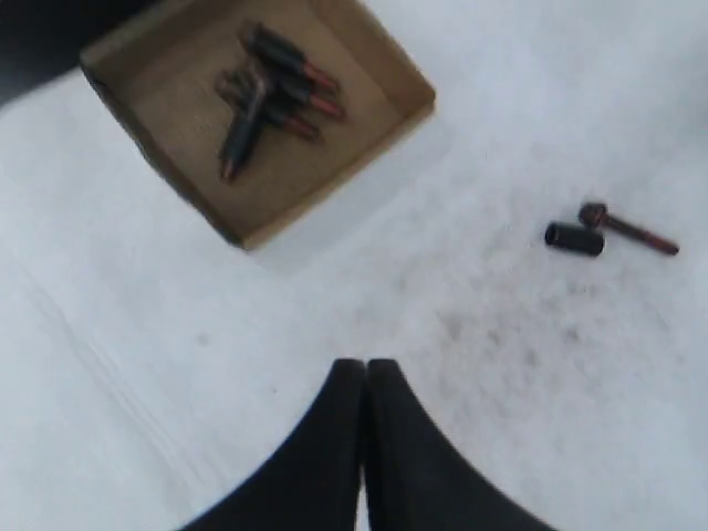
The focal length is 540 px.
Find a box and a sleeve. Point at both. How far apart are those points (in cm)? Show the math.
Box: pixel (167, 123), depth: about 36.0 cm
Sleeve: pixel (574, 237), depth: about 37.2 cm
Offset across the image: about 28.1 cm
Depth offset = 37.2 - 36.0 = 1.2 cm
Straight-line distance = sqrt(offset across the image^2 + depth offset^2) = sqrt(28.1^2 + 1.2^2) = 28.1 cm
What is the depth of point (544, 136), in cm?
39.8
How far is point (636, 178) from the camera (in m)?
0.401
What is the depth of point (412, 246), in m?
0.369
